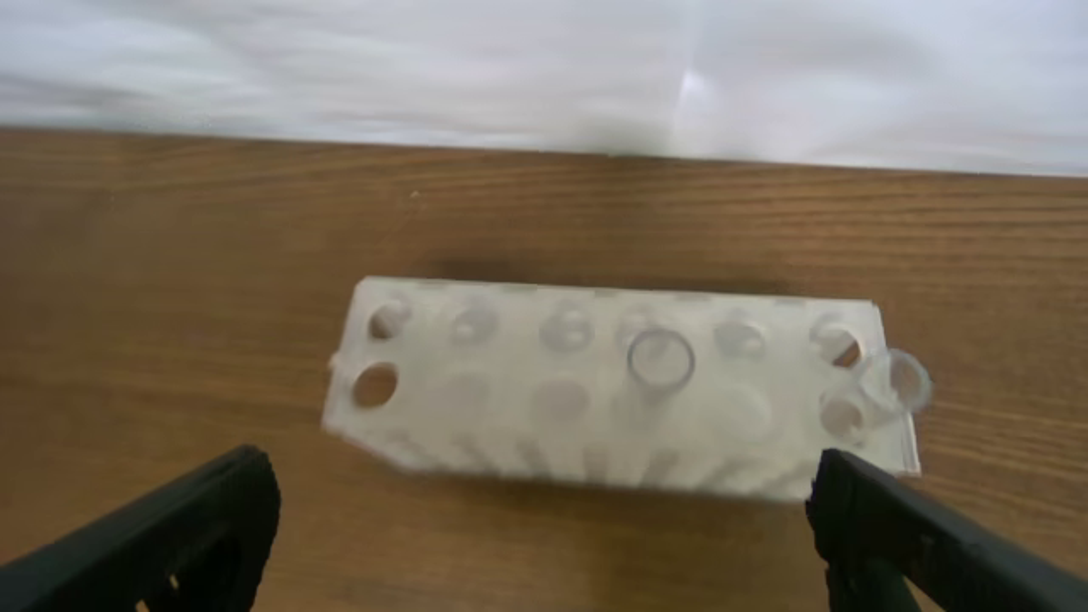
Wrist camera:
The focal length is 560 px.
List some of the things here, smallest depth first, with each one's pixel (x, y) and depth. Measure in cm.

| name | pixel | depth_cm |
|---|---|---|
| clear test tube | [888, 386] | 17.1 |
| clear test tube | [660, 361] | 18.7 |
| white curtain | [980, 85] | 26.1 |

